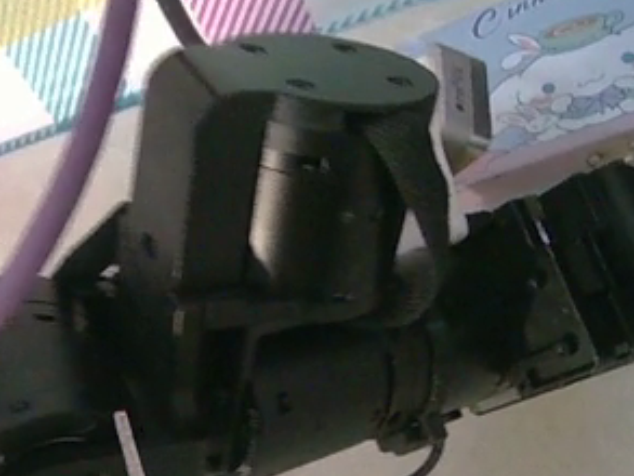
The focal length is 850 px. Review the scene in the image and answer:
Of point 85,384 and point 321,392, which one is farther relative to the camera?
point 321,392

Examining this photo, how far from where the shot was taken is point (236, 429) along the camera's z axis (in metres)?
0.213

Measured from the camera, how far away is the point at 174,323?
0.632 ft

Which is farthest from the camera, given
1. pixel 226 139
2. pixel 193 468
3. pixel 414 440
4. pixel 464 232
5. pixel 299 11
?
pixel 299 11

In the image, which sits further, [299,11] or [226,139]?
[299,11]

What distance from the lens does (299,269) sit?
0.656ft

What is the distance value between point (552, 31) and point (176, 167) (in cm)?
31.4

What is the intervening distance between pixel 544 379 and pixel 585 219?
5.3cm

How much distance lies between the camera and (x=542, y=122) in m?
0.415

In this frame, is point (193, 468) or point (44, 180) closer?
point (193, 468)

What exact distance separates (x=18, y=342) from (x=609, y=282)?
185 mm

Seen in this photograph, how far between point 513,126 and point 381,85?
22.4cm

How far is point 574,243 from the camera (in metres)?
0.286

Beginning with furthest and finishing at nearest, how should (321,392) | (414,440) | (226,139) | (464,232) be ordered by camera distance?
1. (464,232)
2. (414,440)
3. (321,392)
4. (226,139)

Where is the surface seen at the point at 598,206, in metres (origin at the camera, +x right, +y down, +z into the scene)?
(0.087, -0.009, 0.288)

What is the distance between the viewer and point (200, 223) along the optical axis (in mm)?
187

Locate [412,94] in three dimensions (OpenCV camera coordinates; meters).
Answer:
(0.021, -0.033, 0.208)

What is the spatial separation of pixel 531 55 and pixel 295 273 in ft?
0.940

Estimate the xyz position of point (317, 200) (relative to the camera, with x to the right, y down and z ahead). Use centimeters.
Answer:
(0.0, -0.8, 19.6)

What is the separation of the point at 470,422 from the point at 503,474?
0.032m

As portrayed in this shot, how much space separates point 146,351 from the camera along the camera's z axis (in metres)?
0.207

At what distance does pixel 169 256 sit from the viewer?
0.191 metres

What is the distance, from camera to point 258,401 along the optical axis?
0.219 metres
